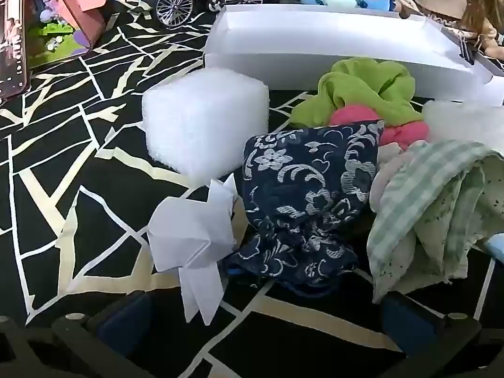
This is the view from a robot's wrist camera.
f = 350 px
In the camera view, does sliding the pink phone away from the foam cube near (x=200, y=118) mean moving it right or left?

left

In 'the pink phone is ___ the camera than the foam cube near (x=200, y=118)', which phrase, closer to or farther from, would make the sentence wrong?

closer to

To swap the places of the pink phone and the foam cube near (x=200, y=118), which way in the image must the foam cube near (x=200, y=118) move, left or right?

left

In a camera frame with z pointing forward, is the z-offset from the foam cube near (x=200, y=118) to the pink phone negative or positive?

positive

